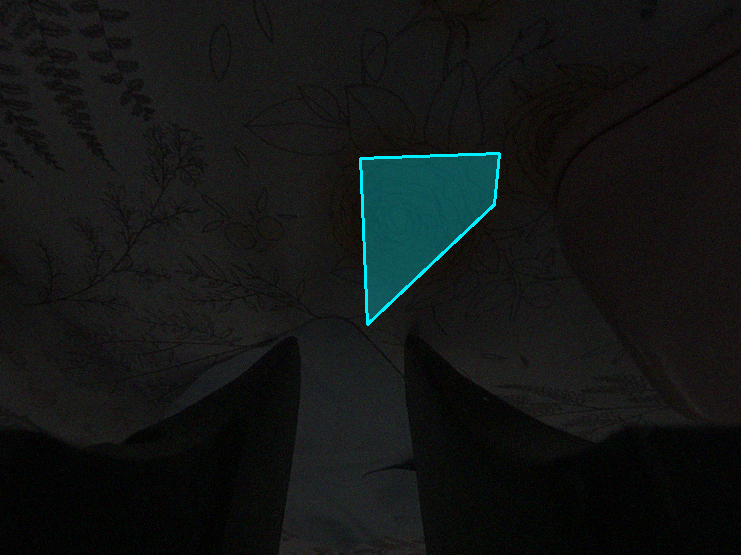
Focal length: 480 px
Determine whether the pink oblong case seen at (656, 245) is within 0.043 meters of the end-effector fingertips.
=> no
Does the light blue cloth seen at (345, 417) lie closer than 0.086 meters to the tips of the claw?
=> yes
